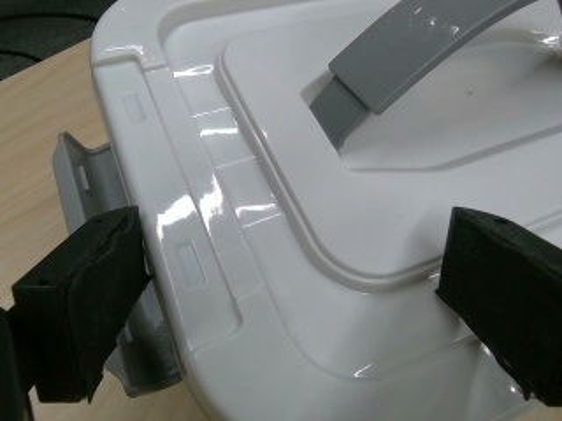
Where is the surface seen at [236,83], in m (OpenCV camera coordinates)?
(-0.018, -0.049, 0.147)

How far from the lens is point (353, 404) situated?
3.19 inches

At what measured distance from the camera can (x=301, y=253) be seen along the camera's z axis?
0.339 feet

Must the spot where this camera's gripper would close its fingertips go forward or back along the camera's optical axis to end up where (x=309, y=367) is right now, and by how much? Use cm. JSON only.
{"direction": "back", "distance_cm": 3.2}

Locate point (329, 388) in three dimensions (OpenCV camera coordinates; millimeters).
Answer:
(10, 37, 80)

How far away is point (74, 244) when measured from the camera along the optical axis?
74 mm

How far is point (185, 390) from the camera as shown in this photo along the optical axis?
193 mm

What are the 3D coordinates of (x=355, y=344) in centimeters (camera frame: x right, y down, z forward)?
(1.8, 3.2, 9.1)

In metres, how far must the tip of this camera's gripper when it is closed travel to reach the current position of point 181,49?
0.100

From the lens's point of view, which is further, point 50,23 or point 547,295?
point 50,23

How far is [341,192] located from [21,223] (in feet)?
0.666

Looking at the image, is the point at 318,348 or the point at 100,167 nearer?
the point at 318,348

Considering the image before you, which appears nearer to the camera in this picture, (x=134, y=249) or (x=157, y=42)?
(x=134, y=249)

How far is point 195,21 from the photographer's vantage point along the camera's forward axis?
0.559 feet

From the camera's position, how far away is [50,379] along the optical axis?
0.065 metres

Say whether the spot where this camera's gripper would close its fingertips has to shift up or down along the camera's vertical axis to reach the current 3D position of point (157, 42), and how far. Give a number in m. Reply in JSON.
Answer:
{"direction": "up", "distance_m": 0.072}

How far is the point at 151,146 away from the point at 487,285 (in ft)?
0.294

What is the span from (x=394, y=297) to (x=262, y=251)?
3.6cm

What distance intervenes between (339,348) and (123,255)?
0.177ft

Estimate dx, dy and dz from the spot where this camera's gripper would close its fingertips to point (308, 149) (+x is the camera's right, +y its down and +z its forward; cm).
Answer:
(0.6, -2.8, 1.5)

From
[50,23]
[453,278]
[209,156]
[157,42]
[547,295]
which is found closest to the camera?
[547,295]

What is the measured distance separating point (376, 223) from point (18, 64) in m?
1.359

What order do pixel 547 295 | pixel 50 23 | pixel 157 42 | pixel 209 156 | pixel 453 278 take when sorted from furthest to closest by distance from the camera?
pixel 50 23
pixel 157 42
pixel 209 156
pixel 453 278
pixel 547 295

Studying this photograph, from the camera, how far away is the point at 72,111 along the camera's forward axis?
269 millimetres

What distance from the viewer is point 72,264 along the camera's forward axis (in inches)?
2.64

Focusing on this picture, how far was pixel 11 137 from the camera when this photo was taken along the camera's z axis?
249mm

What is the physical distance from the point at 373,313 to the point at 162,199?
60 millimetres
